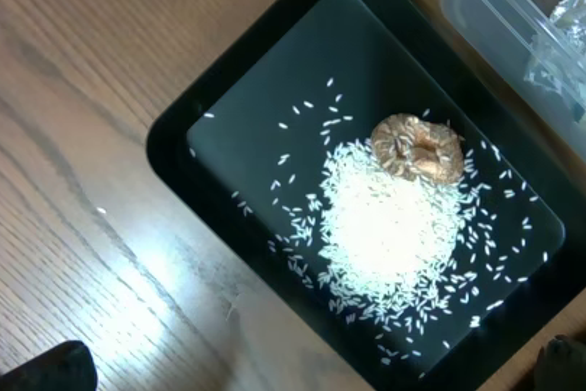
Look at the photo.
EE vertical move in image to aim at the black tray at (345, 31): Up
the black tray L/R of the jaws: Right
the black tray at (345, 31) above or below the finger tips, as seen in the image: Above
